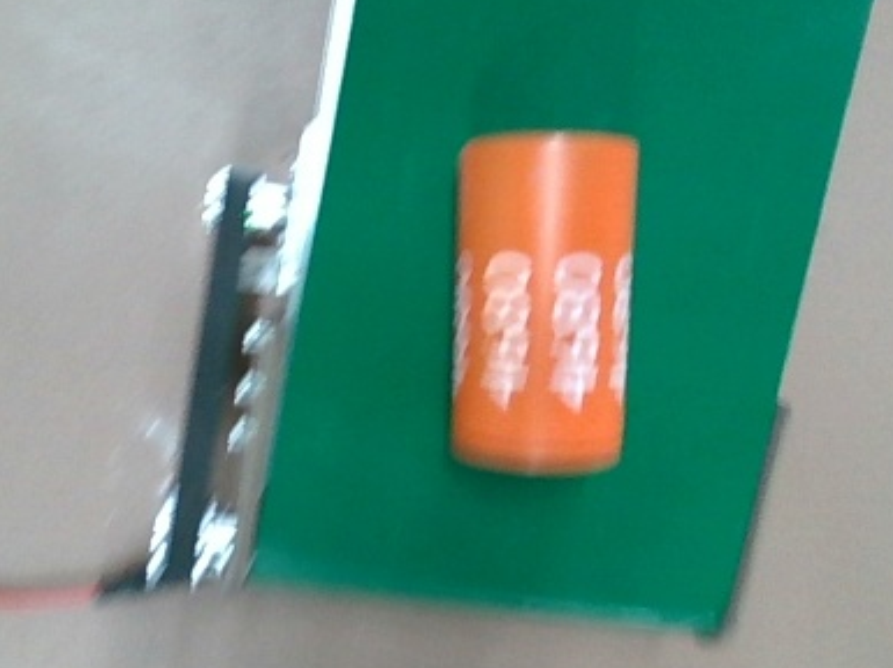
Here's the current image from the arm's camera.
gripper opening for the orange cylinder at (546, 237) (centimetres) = 5
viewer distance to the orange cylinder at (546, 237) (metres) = 0.23
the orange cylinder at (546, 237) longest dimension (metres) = 0.09
